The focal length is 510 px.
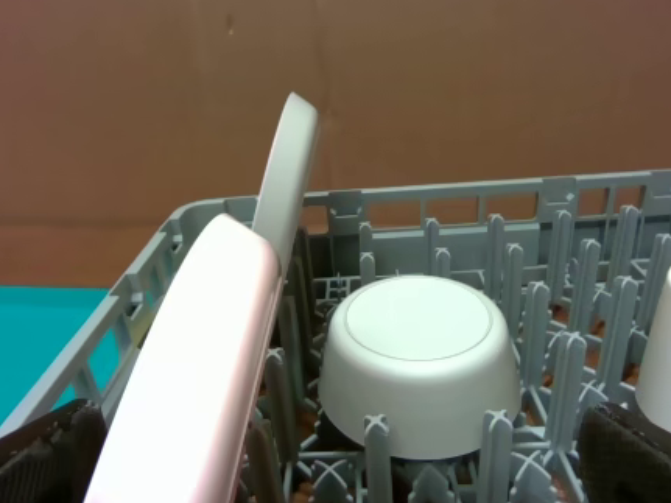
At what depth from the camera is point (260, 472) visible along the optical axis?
0.246 m

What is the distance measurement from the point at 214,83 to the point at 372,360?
45.7 centimetres

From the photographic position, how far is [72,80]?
2.067ft

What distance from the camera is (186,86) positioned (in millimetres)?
605

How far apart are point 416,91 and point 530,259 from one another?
0.228m

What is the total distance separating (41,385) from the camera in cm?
24.8

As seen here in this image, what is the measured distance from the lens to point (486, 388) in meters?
0.248

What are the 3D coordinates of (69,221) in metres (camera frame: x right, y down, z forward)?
(-0.386, -0.043, 0.734)

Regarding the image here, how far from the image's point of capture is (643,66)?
0.512 metres

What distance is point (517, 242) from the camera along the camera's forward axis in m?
0.456

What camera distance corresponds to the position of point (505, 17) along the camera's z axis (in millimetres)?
513

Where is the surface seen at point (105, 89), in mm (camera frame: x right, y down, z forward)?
(-287, -202, 627)

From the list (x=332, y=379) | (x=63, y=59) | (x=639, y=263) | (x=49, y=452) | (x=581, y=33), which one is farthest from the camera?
(x=63, y=59)

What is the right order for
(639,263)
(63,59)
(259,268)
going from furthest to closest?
(63,59) > (639,263) > (259,268)

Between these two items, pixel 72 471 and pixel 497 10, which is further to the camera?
pixel 497 10

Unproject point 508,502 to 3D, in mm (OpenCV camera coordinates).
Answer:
(89, 128, 258)

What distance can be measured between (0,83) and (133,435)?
28.62 inches

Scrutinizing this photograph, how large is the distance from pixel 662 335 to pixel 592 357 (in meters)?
0.124

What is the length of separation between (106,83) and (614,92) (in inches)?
23.20

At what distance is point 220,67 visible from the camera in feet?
1.926

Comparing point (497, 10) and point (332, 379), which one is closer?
point (332, 379)

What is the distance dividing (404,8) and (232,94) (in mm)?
219

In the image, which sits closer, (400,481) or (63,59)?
(400,481)
